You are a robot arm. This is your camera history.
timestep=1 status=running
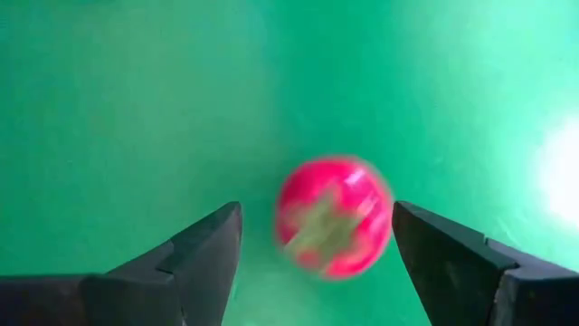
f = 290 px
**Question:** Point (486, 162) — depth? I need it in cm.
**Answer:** 23.9 cm

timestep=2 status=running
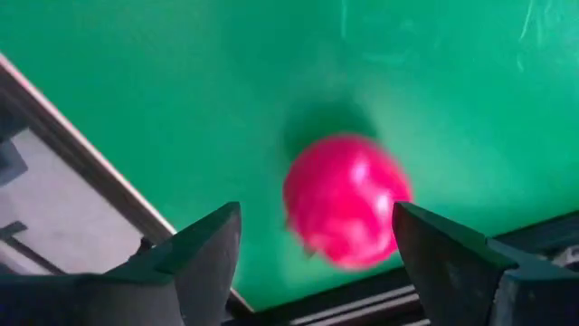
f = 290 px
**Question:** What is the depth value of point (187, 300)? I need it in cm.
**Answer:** 6.3 cm

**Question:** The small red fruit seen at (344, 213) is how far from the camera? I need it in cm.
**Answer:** 14.4 cm

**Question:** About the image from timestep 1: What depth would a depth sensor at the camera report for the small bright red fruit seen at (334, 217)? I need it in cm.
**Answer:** 15.3 cm

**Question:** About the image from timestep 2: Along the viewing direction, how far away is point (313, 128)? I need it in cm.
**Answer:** 18.0 cm

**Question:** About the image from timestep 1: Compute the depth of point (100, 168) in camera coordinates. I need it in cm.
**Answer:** 19.9 cm

